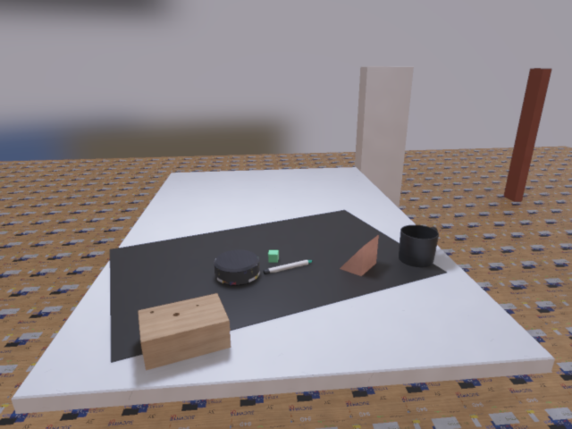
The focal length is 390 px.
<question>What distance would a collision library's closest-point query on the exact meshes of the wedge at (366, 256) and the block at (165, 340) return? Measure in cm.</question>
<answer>26.2</answer>
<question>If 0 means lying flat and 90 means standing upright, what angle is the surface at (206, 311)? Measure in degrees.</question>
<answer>0</answer>
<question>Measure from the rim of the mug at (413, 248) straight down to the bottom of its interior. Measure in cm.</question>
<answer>5.5</answer>
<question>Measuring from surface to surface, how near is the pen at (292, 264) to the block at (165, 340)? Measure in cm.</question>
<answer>14.7</answer>
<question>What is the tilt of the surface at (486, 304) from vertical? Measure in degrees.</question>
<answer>90</answer>
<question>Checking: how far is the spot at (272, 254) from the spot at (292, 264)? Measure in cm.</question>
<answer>5.0</answer>
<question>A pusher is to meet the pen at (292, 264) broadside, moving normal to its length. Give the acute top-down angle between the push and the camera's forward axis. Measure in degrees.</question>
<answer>25</answer>
